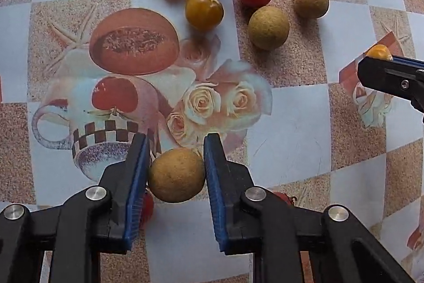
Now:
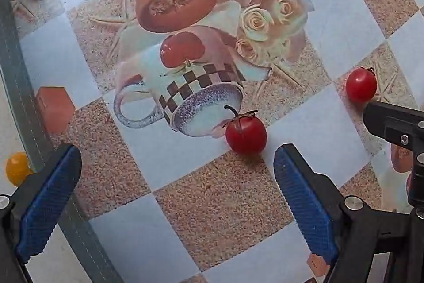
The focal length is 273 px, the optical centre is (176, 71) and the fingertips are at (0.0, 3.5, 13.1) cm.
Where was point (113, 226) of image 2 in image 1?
out of view
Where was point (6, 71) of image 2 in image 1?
out of view
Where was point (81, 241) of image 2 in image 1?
out of view
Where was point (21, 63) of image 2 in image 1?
out of view
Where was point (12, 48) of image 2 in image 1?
out of view
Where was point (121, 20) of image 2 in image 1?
[75, 38]
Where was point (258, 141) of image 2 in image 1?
[144, 213]
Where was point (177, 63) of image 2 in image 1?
[105, 107]
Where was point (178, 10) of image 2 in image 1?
[131, 55]
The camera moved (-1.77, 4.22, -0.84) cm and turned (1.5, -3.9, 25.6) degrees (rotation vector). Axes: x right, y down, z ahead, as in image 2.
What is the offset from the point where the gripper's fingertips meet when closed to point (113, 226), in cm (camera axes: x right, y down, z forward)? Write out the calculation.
In image 1: out of view, so can't triangulate
Depth ≈ 14.1 cm
Right of the camera ≈ -3.8 cm
Down from the camera ≈ 9.2 cm
From the fingertips = (right, down, depth) − fingertips = (-3.8, 9.2, 14.1) − (0.0, 3.5, 13.1) = (-3.8, 5.7, 1.0) cm
Between the fingers? no
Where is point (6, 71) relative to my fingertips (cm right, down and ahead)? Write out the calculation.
In image 1: out of view, so can't triangulate
Depth ≈ 12.9 cm
Right of the camera ≈ -9.3 cm
Down from the camera ≈ 0.0 cm
From the fingertips = (right, down, depth) − fingertips = (-9.3, 0.0, 12.9) − (0.0, 3.5, 13.1) = (-9.3, -3.5, -0.2) cm
Between the fingers? no
